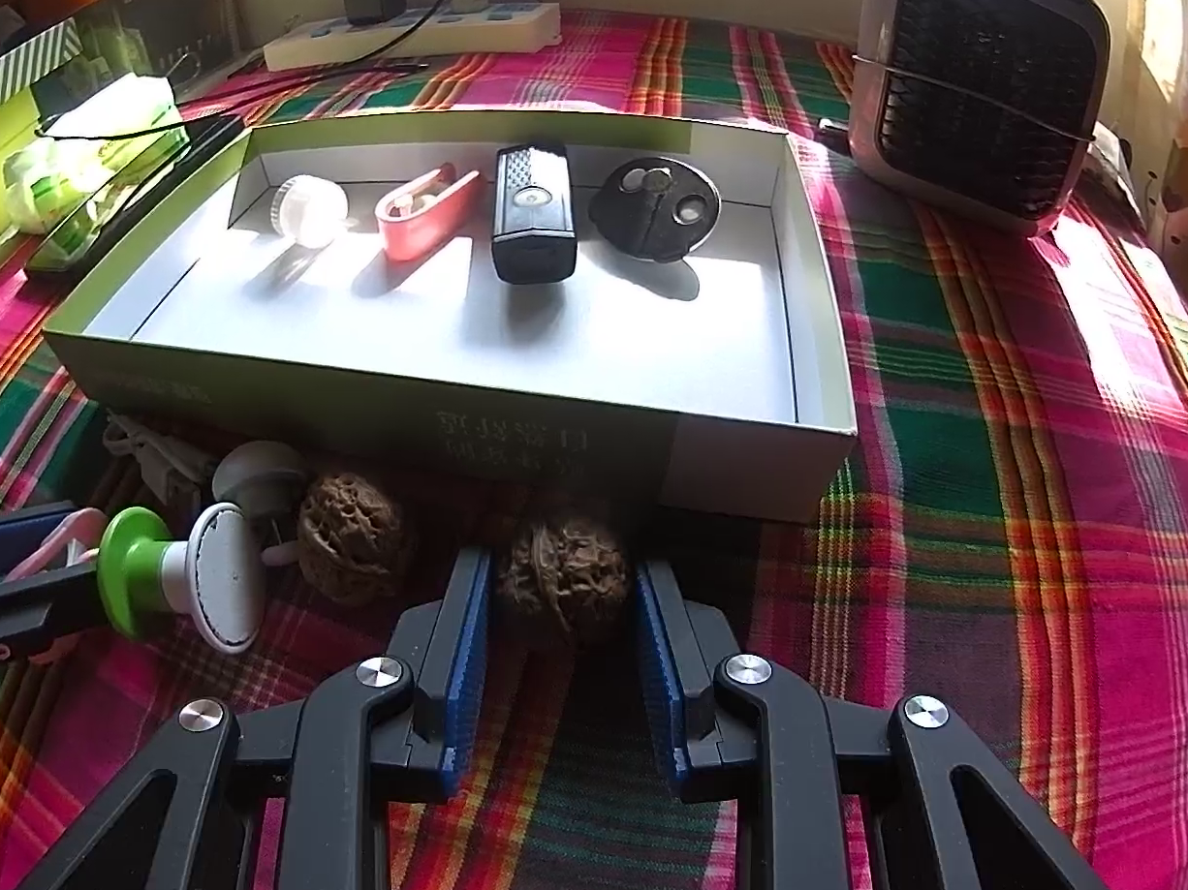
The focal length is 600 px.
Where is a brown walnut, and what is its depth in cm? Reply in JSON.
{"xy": [564, 582], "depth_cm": 10.6}
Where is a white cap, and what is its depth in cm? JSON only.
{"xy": [313, 208], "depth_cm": 20.7}
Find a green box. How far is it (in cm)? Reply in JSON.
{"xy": [365, 388], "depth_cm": 12.9}
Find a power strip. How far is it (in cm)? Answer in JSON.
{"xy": [415, 33], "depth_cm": 38.3}
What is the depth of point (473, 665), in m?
0.09
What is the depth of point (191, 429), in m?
0.16
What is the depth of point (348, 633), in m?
0.12
